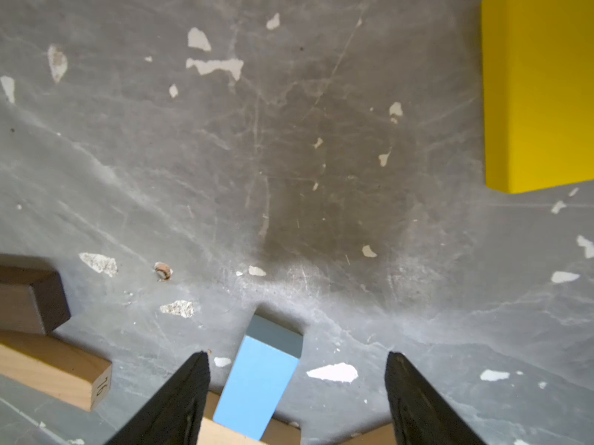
<question>The spot at column 380, row 193 nearer to the lens than the spot at column 137, row 252? Format: JSON</question>
<answer>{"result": true}</answer>
<question>The spot at column 327, row 83 nearer to the lens than the spot at column 260, row 248? Format: JSON</question>
<answer>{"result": true}</answer>
<question>The spot at column 382, row 44 is less than 200 millimeters from camera, true? Format: JSON</question>
<answer>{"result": true}</answer>
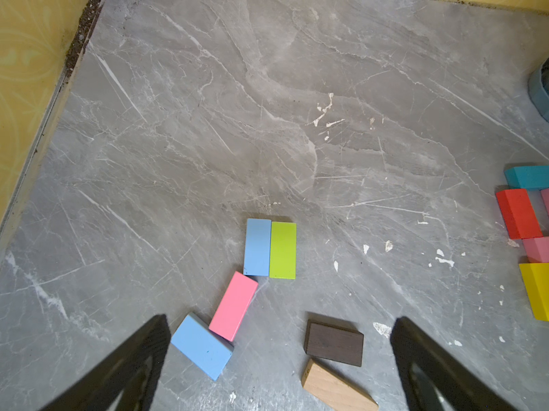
<question>The spot at column 442, row 326 nearer to the lens than the spot at column 166, row 86? Format: JSON</question>
<answer>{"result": true}</answer>
<question>The spot at column 524, row 304 nearer to the lens than the spot at column 516, row 52? Format: JSON</question>
<answer>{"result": true}</answer>
<question>The spot at column 505, row 202 is less than 740 millimeters from camera, true? Format: JSON</question>
<answer>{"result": true}</answer>
